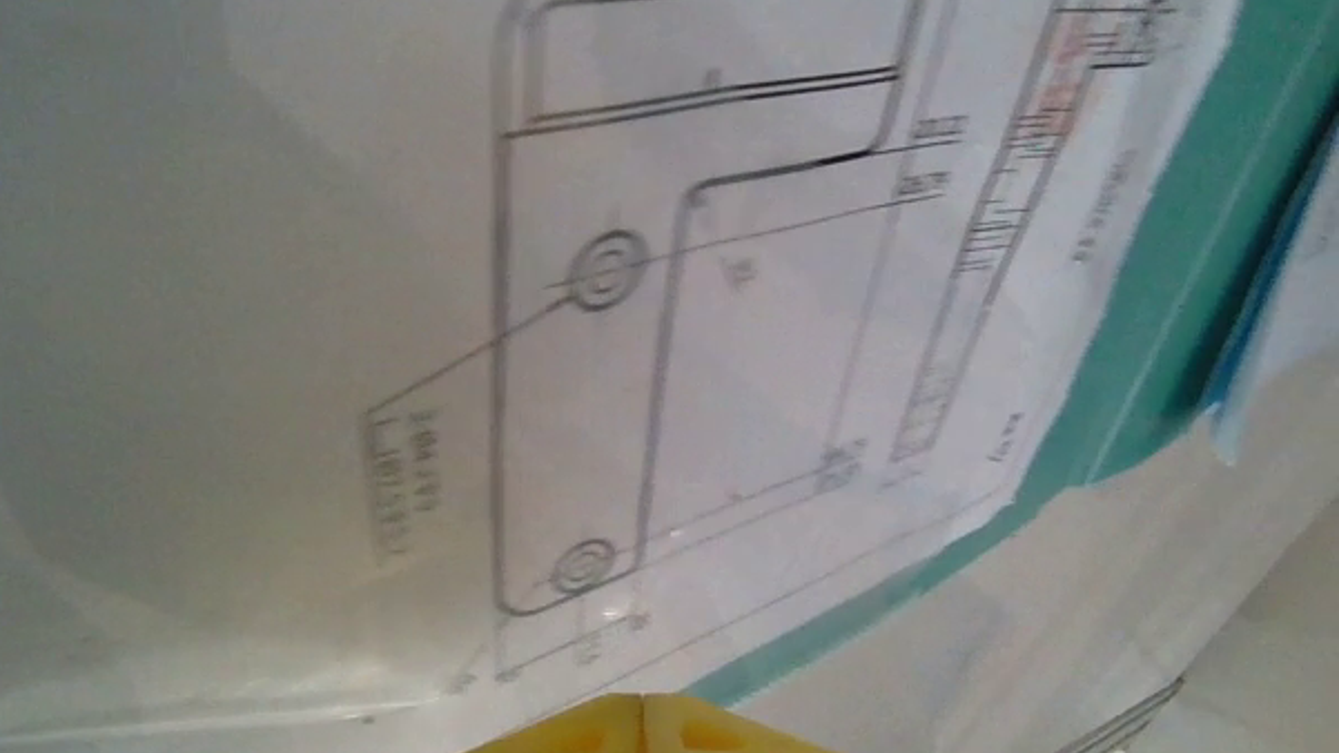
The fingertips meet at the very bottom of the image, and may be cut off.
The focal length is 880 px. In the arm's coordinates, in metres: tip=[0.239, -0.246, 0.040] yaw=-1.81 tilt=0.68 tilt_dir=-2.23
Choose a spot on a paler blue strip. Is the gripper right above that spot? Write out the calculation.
Paler blue strip: at (1233, 417)
Going straight down, the gripper lands at: (528, 596)
Gap right in the picture ≈ 0.215 m
Gap up in the picture ≈ -0.076 m (measured in the arm's xy plane; from this camera angle, the point appears above the landing spot)
Picture right, in the arm's axes = (cos(yaw), sin(yaw)) = (cos(-1.81), sin(-1.81)) = (-0.237, -0.972)
Picture up, in the arm's axes = (-sin(yaw), cos(yaw)) = (0.972, -0.237)
Move = gap right · picture right + gap up · picture up = 0.215 · (-0.237, -0.972) + (-0.076) · (0.972, -0.237) = (-0.125, -0.191) m
Goal = tip + move = (0.239, -0.246) + (-0.125, -0.191) = (0.114, -0.437) m
Distance to move = √((-0.125)² + (-0.191)²) = 0.228 m
Lined up (within 0.02 m)? 0.228 ≥ 0.02, so no
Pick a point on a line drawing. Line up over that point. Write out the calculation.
Line drawing: at (649, 321)
Going straight down, the gripper lands at: (528, 596)
Gap right in the picture ≈ 0.017 m
Gap up in the picture ≈ 0.034 m
Picture right, in the arm's axes = (cos(yaw), sin(yaw)) = (cos(-1.81), sin(-1.81)) = (-0.237, -0.972)
Picture up, in the arm's axes = (-sin(yaw), cos(yaw)) = (0.972, -0.237)
Move = gap right · picture right + gap up · picture up = 0.017 · (-0.237, -0.972) + 0.034 · (0.972, -0.237) = (0.029, -0.025) m
Goal = tip + move = (0.239, -0.246) + (0.029, -0.025) = (0.268, -0.271) m
Distance to move = √(0.029² + (-0.025)²) = 0.038 m
Already lined up (within 0.02 m)? 0.038 ≥ 0.02, so no
